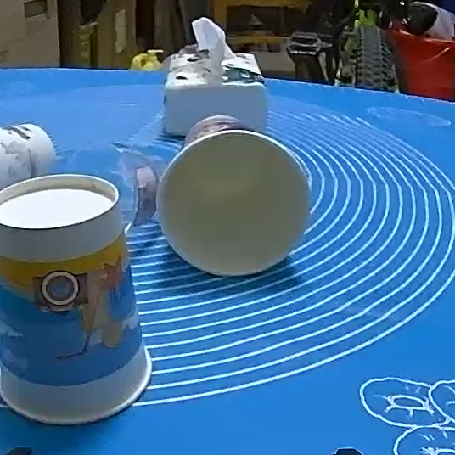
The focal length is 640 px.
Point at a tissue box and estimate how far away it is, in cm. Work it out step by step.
Location: (193, 99)
Edge pixels: (164, 94), (266, 94)
Apparent size = 266 - 164 = 102 px
Actual size ≈ 9.0 cm
Depth = focal length × actual size / apparent size = 640 × 9.0 / 102 = 56.5 cm
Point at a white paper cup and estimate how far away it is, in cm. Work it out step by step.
Location: (70, 345)
Edge pixels: (62, 174), (78, 423)
Apparent size = √((78 - 62)² + (423 - 174)²) = 250 px
Actual size ≈ 10.2 cm
Depth = focal length × actual size / apparent size = 640 × 10.2 / 250 = 26.1 cm
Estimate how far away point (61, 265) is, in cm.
22.6
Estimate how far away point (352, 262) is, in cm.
37.1
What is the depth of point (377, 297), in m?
0.34
